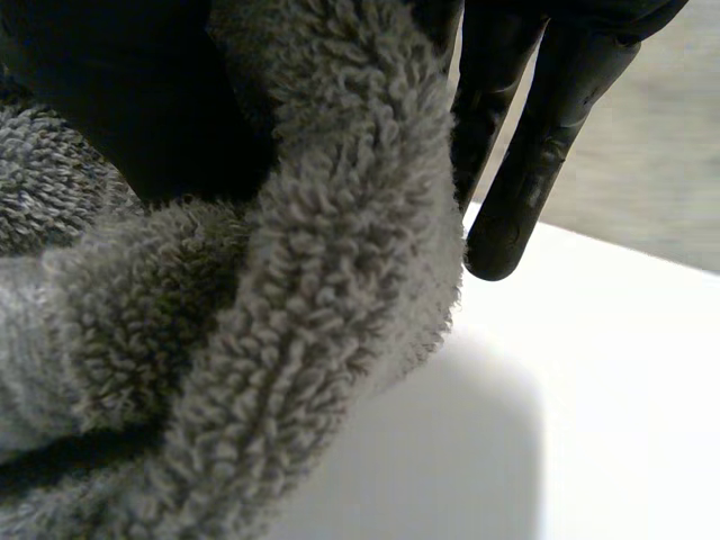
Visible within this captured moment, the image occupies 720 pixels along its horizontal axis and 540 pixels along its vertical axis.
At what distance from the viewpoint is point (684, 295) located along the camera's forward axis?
1.158ft

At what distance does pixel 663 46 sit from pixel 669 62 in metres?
0.016

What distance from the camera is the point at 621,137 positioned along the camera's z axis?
0.457 m

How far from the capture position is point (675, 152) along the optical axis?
0.441 m

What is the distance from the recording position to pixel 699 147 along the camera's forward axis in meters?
0.432

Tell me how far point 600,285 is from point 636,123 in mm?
225

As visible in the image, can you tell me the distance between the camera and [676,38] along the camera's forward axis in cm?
41.6

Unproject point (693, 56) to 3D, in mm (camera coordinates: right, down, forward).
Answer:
(318, -198, 414)

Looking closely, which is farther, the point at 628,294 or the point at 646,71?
the point at 646,71

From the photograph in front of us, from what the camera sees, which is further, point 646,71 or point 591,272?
point 646,71

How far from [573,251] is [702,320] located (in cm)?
12.2

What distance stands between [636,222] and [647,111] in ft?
0.370

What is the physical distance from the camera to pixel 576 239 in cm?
45.9

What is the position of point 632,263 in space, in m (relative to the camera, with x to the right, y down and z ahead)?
(0.259, -0.002, 0.412)

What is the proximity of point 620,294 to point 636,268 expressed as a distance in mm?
106

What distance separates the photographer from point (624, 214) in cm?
47.5

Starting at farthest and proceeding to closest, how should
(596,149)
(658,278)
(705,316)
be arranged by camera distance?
1. (596,149)
2. (658,278)
3. (705,316)

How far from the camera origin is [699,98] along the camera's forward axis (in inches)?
16.58

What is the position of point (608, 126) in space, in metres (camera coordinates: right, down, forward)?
(0.263, -0.146, 0.459)

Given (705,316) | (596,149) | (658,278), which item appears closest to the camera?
(705,316)

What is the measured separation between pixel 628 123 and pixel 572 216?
0.108 m

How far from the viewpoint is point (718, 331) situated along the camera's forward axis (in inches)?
11.55
